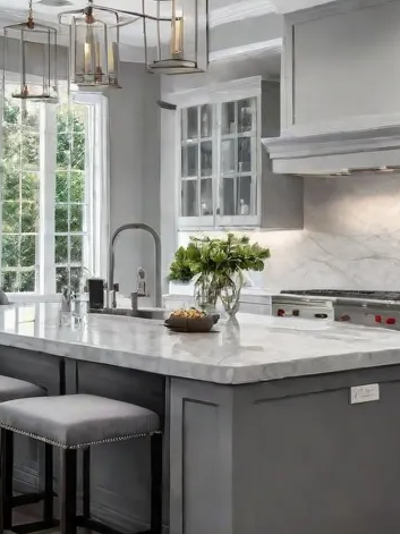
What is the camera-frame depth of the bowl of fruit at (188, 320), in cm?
360.7
